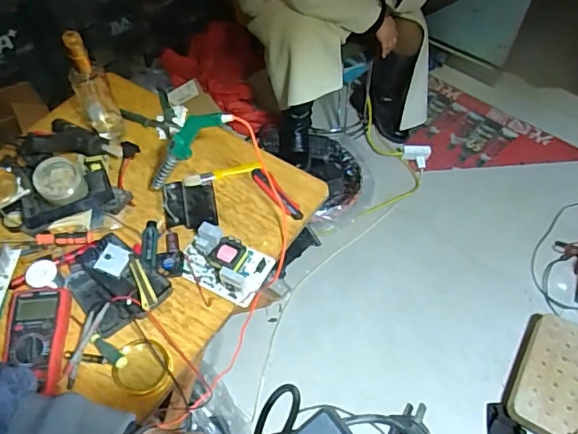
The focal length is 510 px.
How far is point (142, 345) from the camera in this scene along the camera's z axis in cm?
84.4

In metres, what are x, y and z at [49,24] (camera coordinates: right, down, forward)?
(-0.702, -0.564, 1.492)

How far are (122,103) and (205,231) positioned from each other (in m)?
0.435

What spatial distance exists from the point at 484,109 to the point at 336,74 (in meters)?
0.817

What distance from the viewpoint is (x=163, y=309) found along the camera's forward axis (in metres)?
0.904

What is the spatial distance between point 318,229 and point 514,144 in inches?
30.25

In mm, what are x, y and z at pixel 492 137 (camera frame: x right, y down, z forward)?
(718, -279, 1797)

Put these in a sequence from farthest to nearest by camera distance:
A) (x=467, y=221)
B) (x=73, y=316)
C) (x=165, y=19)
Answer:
(x=165, y=19) → (x=467, y=221) → (x=73, y=316)

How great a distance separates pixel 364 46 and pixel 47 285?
1.093 meters

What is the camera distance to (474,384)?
1.332 meters

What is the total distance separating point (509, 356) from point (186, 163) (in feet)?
3.211

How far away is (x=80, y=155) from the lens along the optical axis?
3.449ft

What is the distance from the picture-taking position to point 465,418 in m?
1.290

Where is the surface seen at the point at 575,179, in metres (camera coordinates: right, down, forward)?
(0.934, -0.123, 1.663)

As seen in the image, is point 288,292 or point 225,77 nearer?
point 288,292

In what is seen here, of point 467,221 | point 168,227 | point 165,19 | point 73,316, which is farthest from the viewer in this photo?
point 165,19

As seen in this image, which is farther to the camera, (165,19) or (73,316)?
(165,19)

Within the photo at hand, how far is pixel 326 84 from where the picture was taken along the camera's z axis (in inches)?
53.20

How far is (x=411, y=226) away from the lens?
5.321 feet

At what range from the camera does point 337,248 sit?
1.583 meters

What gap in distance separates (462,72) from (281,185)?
1271mm

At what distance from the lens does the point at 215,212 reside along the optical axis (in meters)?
1.004

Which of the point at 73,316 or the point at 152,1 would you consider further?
the point at 152,1
